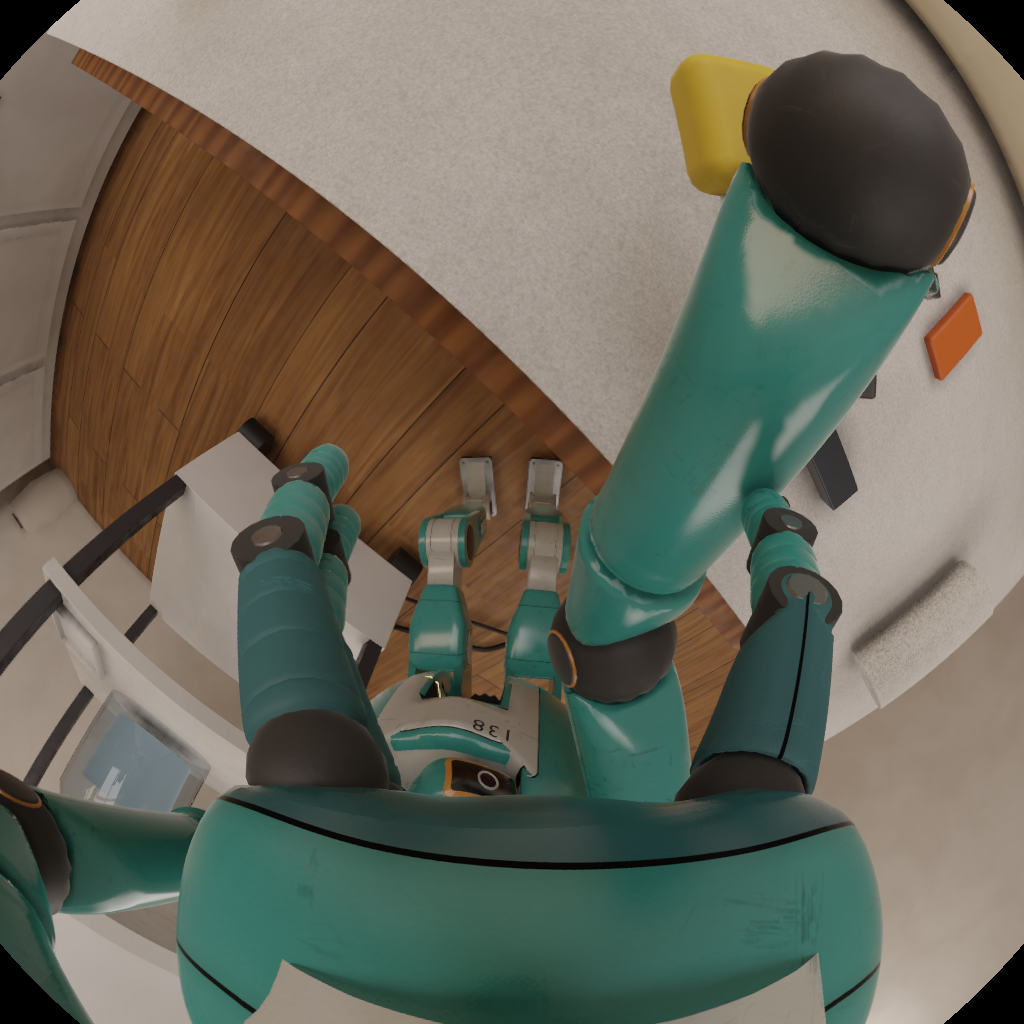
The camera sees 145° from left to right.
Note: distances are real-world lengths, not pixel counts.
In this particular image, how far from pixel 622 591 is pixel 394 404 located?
1.064 metres

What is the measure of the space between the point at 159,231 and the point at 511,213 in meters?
1.574

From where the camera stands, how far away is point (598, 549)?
7.83 inches

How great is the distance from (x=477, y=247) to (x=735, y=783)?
1.159 ft

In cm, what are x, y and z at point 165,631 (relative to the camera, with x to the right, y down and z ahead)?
(-198.3, 68.4, 163.8)

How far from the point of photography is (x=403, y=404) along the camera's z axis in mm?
1115

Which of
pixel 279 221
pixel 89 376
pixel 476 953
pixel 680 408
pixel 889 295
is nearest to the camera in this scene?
pixel 476 953

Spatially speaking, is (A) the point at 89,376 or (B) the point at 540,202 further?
(A) the point at 89,376

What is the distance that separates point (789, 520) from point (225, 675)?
8.591 feet

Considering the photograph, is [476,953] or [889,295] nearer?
[476,953]

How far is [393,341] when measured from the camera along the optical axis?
1022 millimetres

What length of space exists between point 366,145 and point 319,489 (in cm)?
34.5

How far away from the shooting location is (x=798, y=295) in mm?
80

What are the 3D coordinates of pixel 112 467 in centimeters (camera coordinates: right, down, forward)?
(-202.2, -22.5, 131.9)

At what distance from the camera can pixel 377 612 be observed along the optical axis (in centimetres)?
109.9

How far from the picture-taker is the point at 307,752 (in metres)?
0.036

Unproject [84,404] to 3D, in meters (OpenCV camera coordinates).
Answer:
(-2.141, -0.538, 1.146)

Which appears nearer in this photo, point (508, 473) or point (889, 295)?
point (889, 295)

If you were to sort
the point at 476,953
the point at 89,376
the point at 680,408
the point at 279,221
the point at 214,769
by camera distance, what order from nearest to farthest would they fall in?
the point at 476,953 < the point at 680,408 < the point at 214,769 < the point at 279,221 < the point at 89,376

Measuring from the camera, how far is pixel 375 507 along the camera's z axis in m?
1.302

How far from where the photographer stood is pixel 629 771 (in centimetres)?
23.2

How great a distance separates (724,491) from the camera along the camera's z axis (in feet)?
0.419

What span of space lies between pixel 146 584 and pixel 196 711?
192.5 cm
